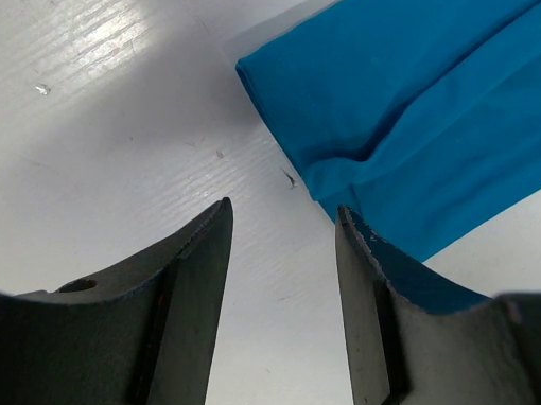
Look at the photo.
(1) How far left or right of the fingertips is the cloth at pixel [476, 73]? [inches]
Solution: 3.8 to the right
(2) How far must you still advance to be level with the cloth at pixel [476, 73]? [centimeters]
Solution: 9.1
